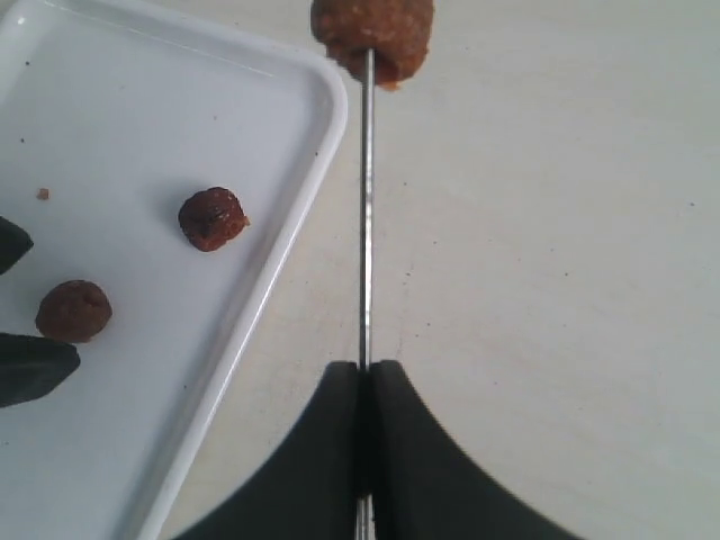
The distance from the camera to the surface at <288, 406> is 21.7 cm.
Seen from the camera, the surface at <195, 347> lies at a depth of 22.9 cm.
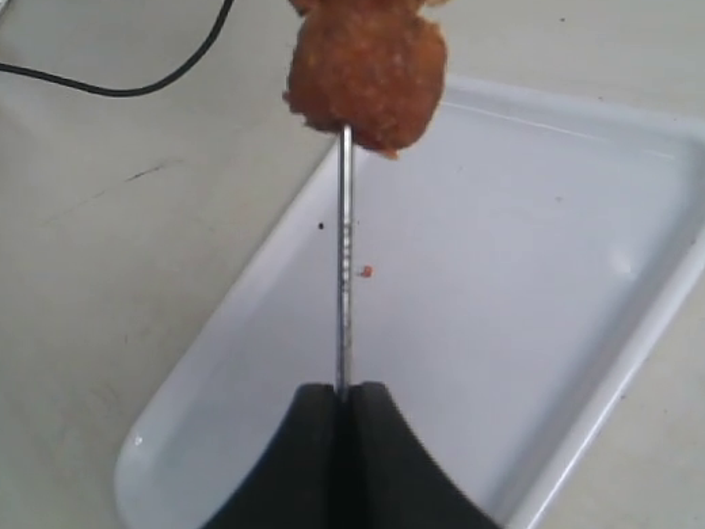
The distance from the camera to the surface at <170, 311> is 38.5 cm.
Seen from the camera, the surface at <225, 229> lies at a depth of 39.0 cm.
